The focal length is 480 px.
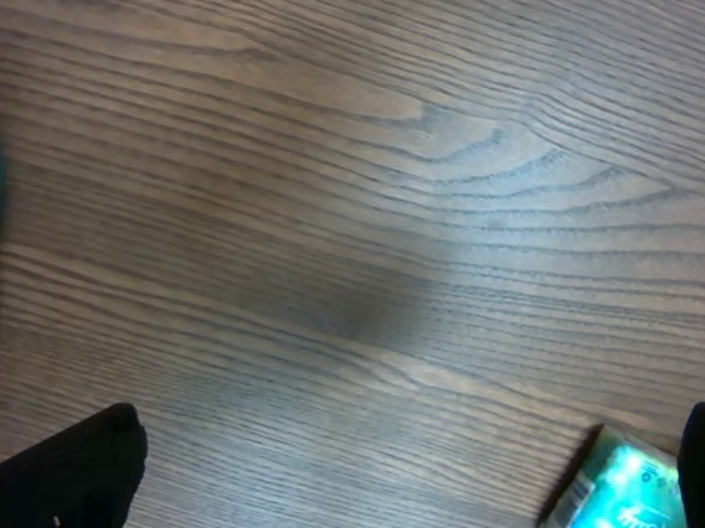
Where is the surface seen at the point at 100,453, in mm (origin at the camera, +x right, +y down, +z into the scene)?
(-43, 33, 85)

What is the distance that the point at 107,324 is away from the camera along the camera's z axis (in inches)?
9.73

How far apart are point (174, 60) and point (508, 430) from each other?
0.25m

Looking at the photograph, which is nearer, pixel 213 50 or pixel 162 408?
pixel 213 50

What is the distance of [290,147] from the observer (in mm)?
230

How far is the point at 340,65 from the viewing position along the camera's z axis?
0.22m

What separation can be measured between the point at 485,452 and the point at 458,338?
6.6cm

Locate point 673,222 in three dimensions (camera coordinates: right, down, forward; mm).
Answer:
(162, -21, 229)

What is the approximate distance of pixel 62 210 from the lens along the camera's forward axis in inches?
9.41

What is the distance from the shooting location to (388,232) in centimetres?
23.5

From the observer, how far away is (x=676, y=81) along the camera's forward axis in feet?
0.72

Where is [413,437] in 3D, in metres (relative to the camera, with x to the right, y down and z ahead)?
(0.033, 0.093, 0.251)

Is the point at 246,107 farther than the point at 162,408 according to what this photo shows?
No

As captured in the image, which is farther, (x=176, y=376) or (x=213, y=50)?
(x=176, y=376)

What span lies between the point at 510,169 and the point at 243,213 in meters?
0.13

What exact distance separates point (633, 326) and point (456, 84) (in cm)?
15.4

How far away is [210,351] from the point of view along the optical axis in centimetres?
24.7

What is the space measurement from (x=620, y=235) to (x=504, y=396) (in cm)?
10.2

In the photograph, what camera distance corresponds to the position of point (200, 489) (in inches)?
10.23

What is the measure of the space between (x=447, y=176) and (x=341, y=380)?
116 millimetres

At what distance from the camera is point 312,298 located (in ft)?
0.79
